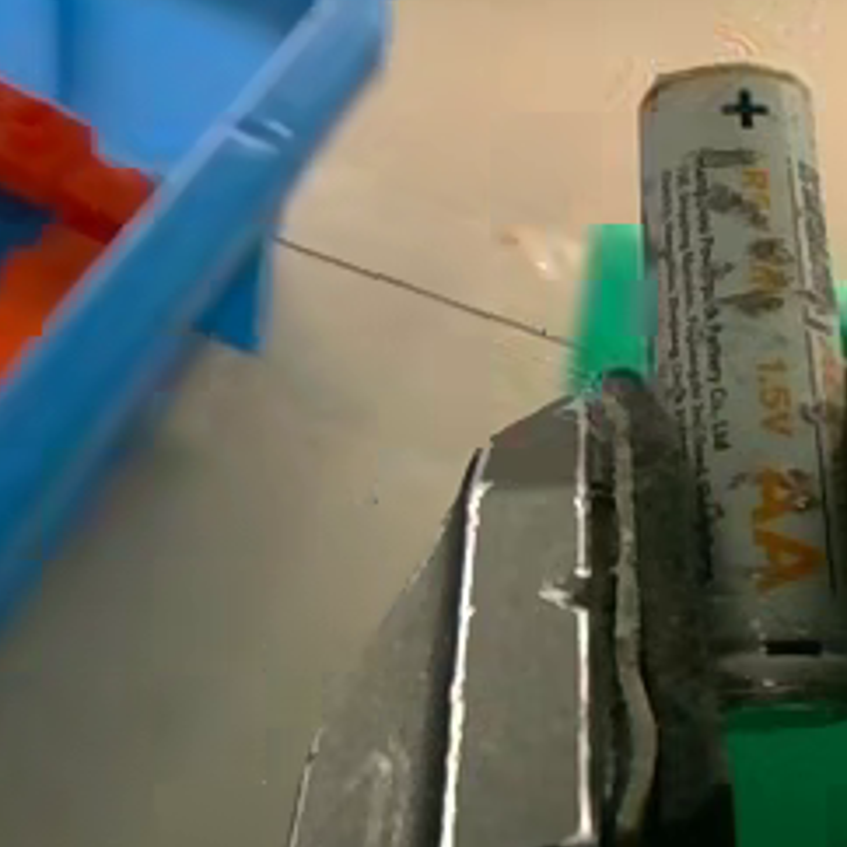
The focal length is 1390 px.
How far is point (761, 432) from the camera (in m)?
0.094
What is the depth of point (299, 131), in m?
0.194
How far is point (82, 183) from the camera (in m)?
0.235
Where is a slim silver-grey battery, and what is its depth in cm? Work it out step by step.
Position in the image: (747, 330)
Edges: (656, 389), (841, 377)
Span in pixels = √((841 - 656)² + (389 - 377)²) = 185 px
Actual span ≈ 1.3 cm
Distance = focal length × actual span / span in pixels = 1390 × 1.3 / 185 = 9.8 cm
